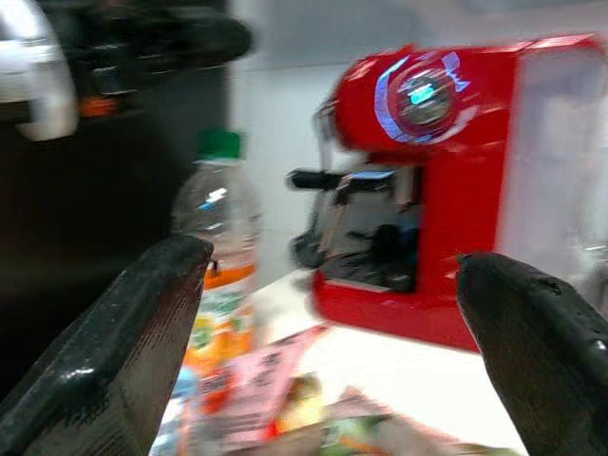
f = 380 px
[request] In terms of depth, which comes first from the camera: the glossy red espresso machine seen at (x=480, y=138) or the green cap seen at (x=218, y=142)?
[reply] the green cap
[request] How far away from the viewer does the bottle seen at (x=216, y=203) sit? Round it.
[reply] about 24 cm
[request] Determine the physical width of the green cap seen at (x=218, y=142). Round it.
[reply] about 2 cm
